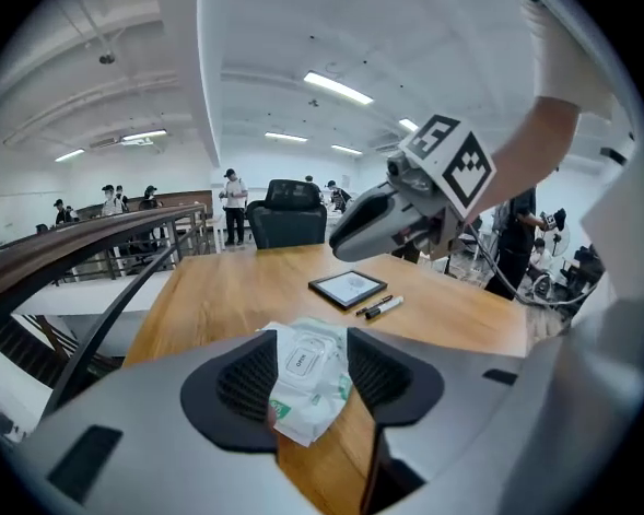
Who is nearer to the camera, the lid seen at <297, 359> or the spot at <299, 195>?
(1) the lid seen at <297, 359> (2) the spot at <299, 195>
1
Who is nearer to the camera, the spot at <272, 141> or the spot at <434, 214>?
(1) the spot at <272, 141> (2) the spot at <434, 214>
2
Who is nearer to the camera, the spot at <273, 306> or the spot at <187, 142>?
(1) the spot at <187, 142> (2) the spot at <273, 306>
2
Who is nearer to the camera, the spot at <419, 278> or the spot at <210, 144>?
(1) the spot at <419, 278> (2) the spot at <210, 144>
1
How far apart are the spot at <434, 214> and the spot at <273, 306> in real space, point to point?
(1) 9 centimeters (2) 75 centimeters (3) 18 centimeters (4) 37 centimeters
4
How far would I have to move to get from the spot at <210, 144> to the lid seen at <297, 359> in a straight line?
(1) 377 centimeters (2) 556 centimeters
1
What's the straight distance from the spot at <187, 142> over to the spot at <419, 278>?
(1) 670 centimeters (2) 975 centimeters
1
